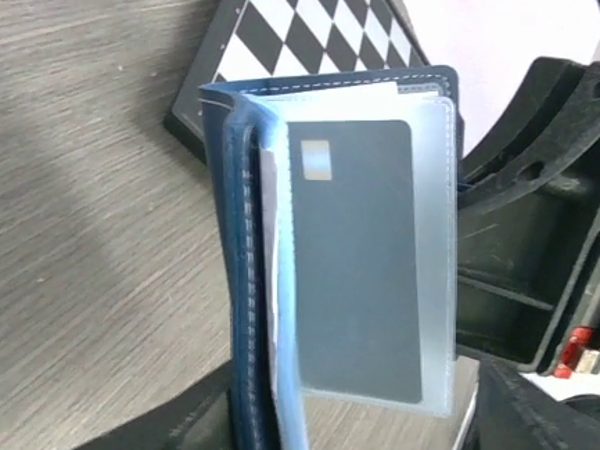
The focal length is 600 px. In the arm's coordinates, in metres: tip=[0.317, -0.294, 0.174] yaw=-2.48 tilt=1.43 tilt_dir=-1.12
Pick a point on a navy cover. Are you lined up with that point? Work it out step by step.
Navy cover: pixel (241, 374)
Spot straight below the gripper: (27, 439)
Gap right in the image ≈ -0.044 m, ignoring height (the point only appears right of the landing spot because of the viewpoint)
Gap up in the image ≈ -0.015 m, ignoring height (the point only appears above the landing spot because of the viewpoint)
Image right, in the arm's axes = (cos(yaw), sin(yaw)) = (cos(-2.48), sin(-2.48)) = (-0.789, -0.614)
Image up, in the arm's axes = (-sin(yaw), cos(yaw)) = (0.614, -0.789)
Move = gap right × image right + gap up × image up = -0.044 × (-0.789, -0.614) + (-0.015) × (0.614, -0.789) = (0.026, 0.039) m
Goal = tip + move = (0.317, -0.294) + (0.026, 0.039) = (0.343, -0.255) m
Distance to move = √(0.026² + 0.039²) = 0.047 m
Lined up (within 0.02 m)? 0.047 ≥ 0.02, so no
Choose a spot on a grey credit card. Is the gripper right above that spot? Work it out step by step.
Grey credit card: pixel (352, 263)
Spot straight below the gripper: (27, 439)
Gap right in the image ≈ -0.020 m, ignoring height (the point only appears right of the landing spot because of the viewpoint)
Gap up in the image ≈ 0.017 m
Image right, in the arm's axes = (cos(yaw), sin(yaw)) = (cos(-2.48), sin(-2.48)) = (-0.789, -0.614)
Image up, in the arm's axes = (-sin(yaw), cos(yaw)) = (0.614, -0.789)
Move = gap right × image right + gap up × image up = -0.020 × (-0.789, -0.614) + 0.017 × (0.614, -0.789) = (0.026, -0.001) m
Goal = tip + move = (0.317, -0.294) + (0.026, -0.001) = (0.343, -0.295) m
Distance to move = √(0.026² + (-0.001)²) = 0.026 m
Lined up (within 0.02 m)? 0.026 ≥ 0.02, so no
